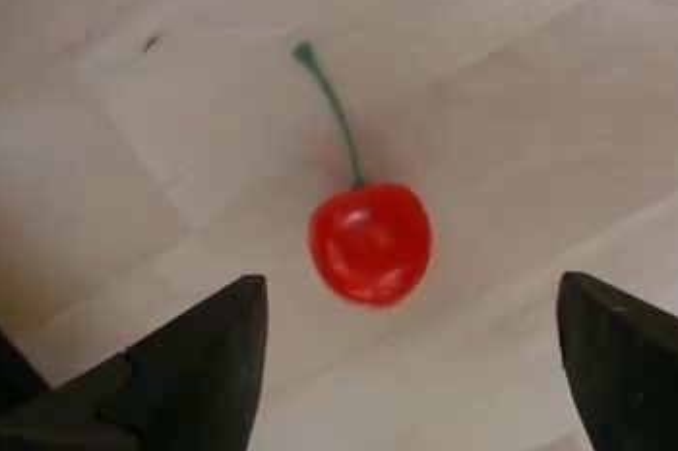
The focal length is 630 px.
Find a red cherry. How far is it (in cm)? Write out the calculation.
Position in the image: (369, 231)
Edges: (310, 245), (431, 245)
Span in pixels = 431 - 310 = 121 px
True span ≈ 2.5 cm
Depth = focal length * true span / span in pixels = 630 * 2.5 / 121 = 13.0 cm
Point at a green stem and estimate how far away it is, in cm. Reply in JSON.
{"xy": [305, 55], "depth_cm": 13.0}
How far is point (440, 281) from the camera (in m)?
0.15
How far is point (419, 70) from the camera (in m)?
0.13
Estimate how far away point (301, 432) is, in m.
0.16
